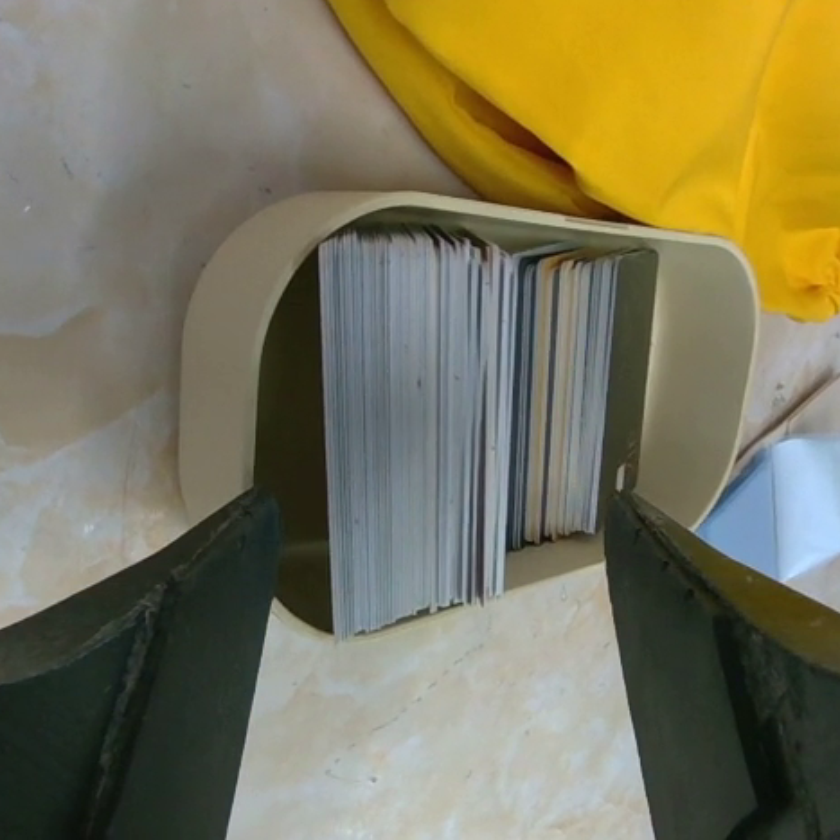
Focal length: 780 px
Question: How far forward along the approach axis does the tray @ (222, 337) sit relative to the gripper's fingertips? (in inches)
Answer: 1in

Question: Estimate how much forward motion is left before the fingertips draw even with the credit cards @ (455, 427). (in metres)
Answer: 0.04m

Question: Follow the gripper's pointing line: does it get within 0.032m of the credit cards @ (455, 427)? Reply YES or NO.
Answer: YES

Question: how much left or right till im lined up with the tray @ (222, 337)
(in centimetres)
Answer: left by 4cm

